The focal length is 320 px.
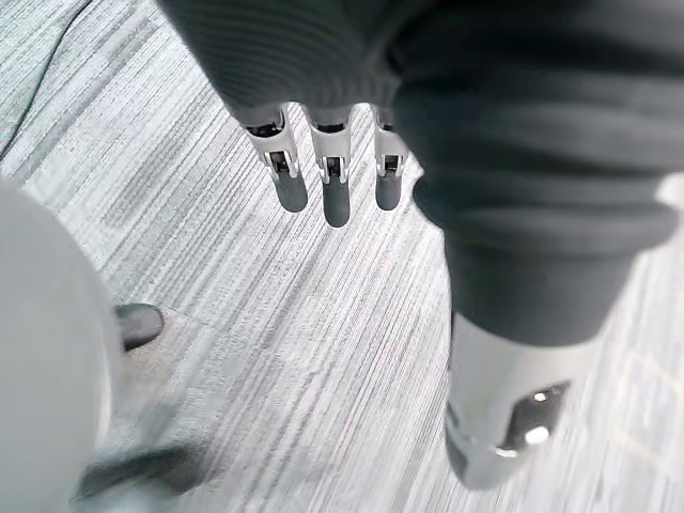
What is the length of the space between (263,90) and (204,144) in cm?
56.4

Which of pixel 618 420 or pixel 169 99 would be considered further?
pixel 618 420

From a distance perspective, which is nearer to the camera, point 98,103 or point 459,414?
point 459,414

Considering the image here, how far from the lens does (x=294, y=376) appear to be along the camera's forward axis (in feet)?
1.86

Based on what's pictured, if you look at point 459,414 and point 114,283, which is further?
point 114,283

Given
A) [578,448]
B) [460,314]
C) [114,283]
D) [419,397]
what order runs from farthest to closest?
[578,448]
[419,397]
[114,283]
[460,314]

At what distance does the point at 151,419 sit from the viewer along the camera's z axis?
0.48m

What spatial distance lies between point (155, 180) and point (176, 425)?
38.7cm

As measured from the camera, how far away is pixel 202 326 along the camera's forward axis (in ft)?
1.70

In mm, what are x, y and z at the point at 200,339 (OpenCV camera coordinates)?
(-242, 118, 514)

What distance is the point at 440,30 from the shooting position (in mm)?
43

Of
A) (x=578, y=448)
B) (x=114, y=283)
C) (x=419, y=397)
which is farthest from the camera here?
(x=578, y=448)

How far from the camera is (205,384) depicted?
51.0cm

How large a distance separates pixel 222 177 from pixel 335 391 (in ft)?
1.41

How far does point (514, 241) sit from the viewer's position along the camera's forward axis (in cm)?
4.6

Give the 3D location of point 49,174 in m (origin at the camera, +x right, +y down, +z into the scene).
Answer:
(-0.447, -0.135, 0.473)

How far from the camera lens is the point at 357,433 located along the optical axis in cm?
60.6

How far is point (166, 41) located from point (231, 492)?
767 millimetres

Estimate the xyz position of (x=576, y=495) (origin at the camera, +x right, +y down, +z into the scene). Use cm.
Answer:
(65.0, 66.3, 92.1)

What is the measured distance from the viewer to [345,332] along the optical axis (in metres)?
0.61

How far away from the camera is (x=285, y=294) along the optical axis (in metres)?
0.57

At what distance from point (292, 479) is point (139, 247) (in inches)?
18.04

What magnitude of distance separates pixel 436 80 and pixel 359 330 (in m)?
0.60
